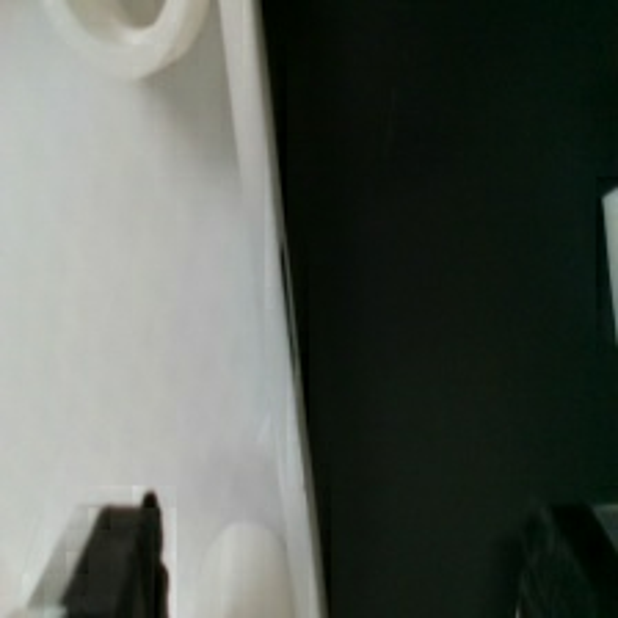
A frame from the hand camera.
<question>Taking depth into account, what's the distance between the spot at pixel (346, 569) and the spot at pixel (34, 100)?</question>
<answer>12.6 centimetres</answer>
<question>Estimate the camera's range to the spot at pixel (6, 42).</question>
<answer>11.4 centimetres</answer>
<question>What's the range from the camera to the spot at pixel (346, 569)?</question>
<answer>15.4 centimetres</answer>
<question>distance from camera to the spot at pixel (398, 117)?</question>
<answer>12.4 centimetres</answer>
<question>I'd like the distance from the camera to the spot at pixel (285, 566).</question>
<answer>15.2 centimetres</answer>
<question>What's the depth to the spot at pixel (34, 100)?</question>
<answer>11.7 centimetres</answer>
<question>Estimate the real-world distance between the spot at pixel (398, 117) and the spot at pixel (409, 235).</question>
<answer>2.0 centimetres</answer>
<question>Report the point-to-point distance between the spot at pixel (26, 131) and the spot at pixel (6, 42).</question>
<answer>1.3 centimetres</answer>
